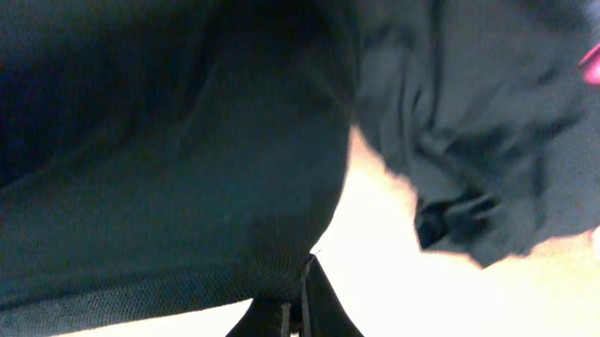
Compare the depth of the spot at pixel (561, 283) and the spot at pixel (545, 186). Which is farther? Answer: The spot at pixel (561, 283), I'd say.
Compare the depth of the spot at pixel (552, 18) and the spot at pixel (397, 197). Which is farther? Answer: The spot at pixel (397, 197), I'd say.
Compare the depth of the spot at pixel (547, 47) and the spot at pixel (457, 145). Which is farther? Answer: The spot at pixel (457, 145), I'd say.
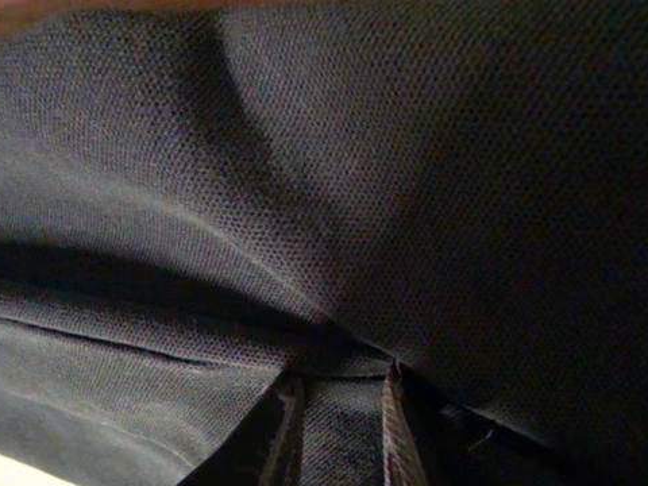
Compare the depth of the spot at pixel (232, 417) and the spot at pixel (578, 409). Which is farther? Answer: The spot at pixel (232, 417), I'd say.
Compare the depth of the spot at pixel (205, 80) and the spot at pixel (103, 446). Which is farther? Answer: The spot at pixel (103, 446), I'd say.
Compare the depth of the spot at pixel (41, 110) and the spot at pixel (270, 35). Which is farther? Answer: The spot at pixel (41, 110), I'd say.
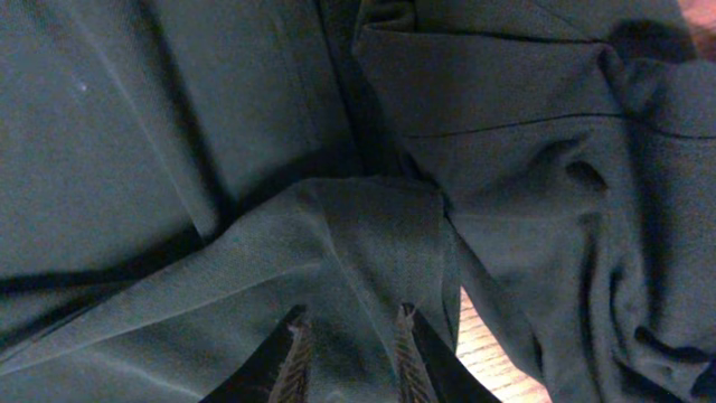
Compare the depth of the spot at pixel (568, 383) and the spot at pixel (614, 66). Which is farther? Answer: The spot at pixel (568, 383), I'd say.
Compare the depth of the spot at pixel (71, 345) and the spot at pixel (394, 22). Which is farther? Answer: The spot at pixel (71, 345), I'd say.
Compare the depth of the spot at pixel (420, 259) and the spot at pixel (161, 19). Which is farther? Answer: The spot at pixel (161, 19), I'd say.
